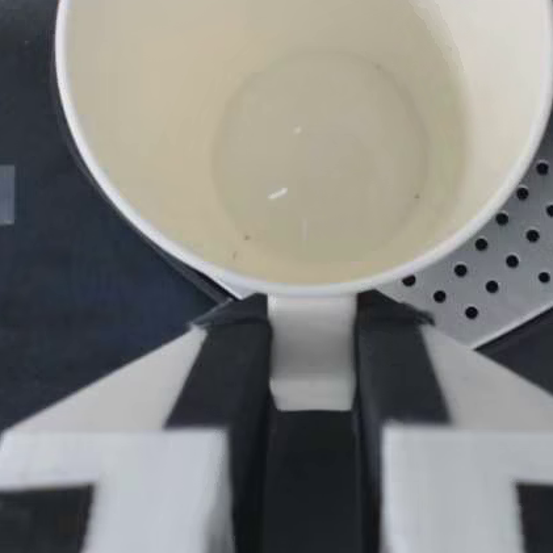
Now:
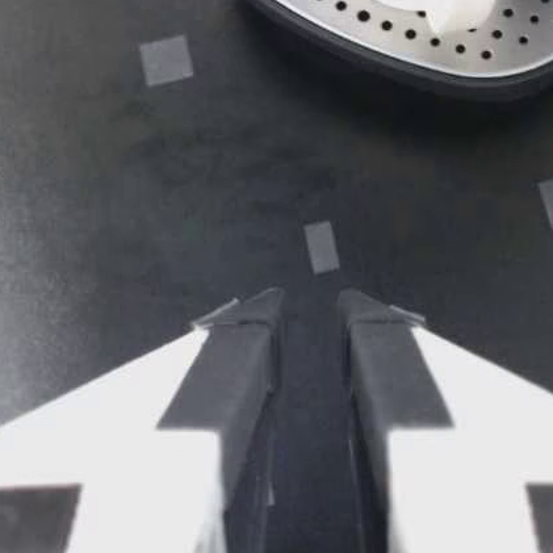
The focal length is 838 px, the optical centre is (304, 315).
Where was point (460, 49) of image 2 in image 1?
hidden
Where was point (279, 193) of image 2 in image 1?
hidden
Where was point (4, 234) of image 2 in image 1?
out of view
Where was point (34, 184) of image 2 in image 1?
out of view
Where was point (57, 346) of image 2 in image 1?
out of view
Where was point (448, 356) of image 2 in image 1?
on the gripper
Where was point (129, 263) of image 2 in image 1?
out of view
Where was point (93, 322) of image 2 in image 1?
out of view
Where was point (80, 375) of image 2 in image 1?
out of view
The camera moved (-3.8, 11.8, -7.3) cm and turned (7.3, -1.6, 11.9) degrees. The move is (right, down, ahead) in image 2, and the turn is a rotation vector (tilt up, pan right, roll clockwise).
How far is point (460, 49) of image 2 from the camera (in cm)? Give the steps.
Match in image 1: hidden, so can't triangulate
Depth ≈ 29.6 cm
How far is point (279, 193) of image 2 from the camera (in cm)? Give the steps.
Match in image 1: hidden, so can't triangulate
Depth ≈ 32.0 cm
